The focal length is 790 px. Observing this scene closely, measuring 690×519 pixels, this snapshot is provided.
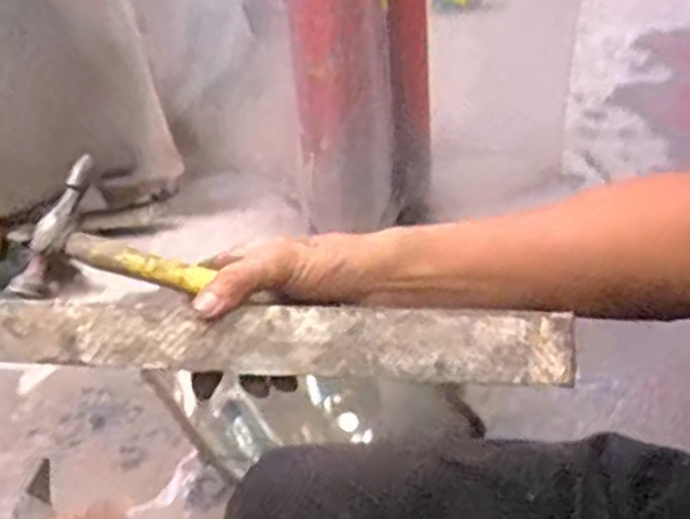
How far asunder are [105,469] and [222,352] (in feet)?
2.37

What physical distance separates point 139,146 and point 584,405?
3.378 feet

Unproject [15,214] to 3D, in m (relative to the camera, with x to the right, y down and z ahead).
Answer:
(-0.659, -0.090, 1.572)

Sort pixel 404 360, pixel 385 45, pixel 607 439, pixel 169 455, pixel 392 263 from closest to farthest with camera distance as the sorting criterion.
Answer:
pixel 404 360 < pixel 392 263 < pixel 607 439 < pixel 169 455 < pixel 385 45

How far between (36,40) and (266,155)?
58.7cm

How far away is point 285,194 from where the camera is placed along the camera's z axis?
1.68 metres

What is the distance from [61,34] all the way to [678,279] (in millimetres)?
1379

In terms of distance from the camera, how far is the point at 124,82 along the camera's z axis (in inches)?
63.03

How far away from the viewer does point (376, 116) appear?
1476mm

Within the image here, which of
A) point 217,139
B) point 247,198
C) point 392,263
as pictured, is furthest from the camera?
point 217,139

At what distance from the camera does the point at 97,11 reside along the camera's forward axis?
1548mm

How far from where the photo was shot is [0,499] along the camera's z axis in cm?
107.0

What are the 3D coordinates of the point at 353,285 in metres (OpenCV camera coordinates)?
(0.005, 0.016, 0.488)

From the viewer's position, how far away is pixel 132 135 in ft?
5.36

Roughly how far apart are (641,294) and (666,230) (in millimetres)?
43

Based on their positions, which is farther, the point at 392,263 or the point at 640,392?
the point at 640,392

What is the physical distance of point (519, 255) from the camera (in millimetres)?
481

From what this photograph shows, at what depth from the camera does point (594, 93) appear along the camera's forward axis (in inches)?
98.99

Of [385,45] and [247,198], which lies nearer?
[385,45]

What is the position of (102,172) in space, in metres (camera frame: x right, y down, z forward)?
(-0.502, -0.181, 1.626)

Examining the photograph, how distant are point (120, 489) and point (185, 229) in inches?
28.18

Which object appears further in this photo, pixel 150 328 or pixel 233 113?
pixel 233 113

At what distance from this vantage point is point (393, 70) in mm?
1477
